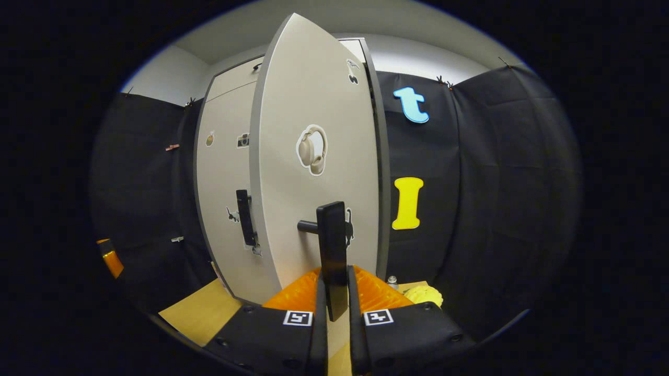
Query: Depth of the spot at (426, 164) from the viewer? Reply in plain English.
Result: The distance between the camera and the spot at (426, 164) comes out to 36.4 inches.
Query: Tell me which of the spot at (446, 269) and the spot at (265, 107) is more distant from the lens. Reply in plain English.
Result: Comparing the spot at (265, 107) and the spot at (446, 269), the more distant object is the spot at (446, 269).
Query: Work out how far the spot at (479, 190) is from the spot at (397, 261). Reply in plain English.
Result: The 3D distance between the spot at (479, 190) and the spot at (397, 261) comes to 29.6 inches.
Query: The spot at (426, 164) and the spot at (265, 107): distance? Reply in plain English.
Result: The spot at (265, 107) lies at a distance from the spot at (426, 164) of about 40.6 inches.
